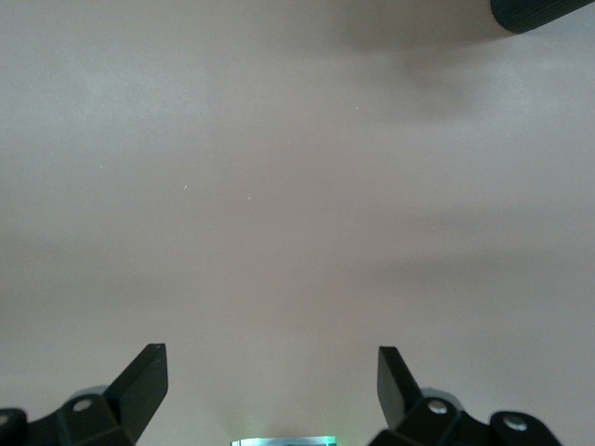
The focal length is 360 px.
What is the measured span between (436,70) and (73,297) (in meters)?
0.674

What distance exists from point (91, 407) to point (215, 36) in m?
0.510

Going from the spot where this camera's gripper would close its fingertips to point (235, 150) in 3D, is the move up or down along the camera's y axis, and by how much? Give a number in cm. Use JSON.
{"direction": "up", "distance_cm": 17.1}

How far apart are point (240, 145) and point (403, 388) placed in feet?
1.548

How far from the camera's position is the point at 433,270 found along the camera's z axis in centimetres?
58.3

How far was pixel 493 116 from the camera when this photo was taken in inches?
20.76

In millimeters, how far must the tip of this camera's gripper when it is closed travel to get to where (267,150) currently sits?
414

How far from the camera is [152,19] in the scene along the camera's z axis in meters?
0.498

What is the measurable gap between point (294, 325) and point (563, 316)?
454mm

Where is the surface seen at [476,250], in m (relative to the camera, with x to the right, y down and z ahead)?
(0.283, 0.042, 0.575)

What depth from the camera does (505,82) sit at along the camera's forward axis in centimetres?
51.6

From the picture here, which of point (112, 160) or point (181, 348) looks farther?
point (181, 348)

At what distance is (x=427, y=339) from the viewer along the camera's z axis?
612 mm

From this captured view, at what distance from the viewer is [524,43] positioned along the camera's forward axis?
0.504 meters

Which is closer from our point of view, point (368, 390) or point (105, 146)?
point (105, 146)

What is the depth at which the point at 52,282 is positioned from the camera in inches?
23.20

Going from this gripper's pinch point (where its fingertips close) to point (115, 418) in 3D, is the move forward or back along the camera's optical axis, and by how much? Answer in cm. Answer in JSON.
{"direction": "back", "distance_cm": 5.2}

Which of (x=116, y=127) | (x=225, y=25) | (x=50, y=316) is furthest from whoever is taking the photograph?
(x=50, y=316)

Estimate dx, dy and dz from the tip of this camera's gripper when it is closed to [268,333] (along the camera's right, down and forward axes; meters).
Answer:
(-0.043, 0.125, 0.446)

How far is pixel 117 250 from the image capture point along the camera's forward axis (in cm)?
57.7

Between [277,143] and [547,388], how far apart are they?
0.633 meters

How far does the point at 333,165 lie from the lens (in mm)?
545

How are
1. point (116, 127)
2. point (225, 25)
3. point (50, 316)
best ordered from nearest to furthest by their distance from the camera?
point (225, 25) → point (116, 127) → point (50, 316)

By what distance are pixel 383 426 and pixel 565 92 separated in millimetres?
625

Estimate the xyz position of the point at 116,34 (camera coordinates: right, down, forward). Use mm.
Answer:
(-258, -268, 503)

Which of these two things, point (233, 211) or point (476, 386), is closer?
point (233, 211)

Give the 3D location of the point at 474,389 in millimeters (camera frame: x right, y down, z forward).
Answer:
(310, 294, 634)
